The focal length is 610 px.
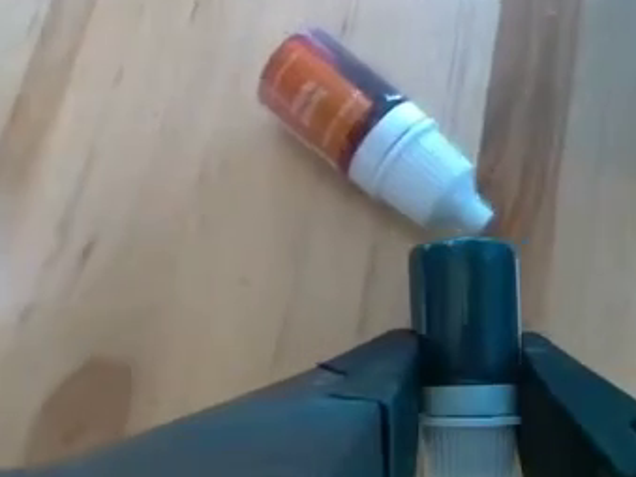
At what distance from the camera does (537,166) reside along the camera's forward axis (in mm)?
113

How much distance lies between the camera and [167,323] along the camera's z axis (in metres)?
0.119

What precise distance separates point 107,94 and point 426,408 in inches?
3.58

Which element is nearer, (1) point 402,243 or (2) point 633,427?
(2) point 633,427

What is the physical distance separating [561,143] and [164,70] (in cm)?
8.2

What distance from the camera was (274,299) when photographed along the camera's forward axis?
0.381 feet

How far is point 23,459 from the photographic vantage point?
0.117m

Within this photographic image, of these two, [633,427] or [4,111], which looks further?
[4,111]

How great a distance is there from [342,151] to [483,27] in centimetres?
4.2

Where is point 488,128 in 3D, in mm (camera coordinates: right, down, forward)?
(34, -22, 117)

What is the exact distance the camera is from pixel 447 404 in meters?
0.091

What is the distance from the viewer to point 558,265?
4.25 inches

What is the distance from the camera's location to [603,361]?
4.03 inches

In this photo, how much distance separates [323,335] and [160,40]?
71 mm

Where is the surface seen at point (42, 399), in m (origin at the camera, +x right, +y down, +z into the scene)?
(-0.049, 0.029, 0.119)

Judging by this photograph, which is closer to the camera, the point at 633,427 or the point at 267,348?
the point at 633,427

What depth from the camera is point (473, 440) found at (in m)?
0.089
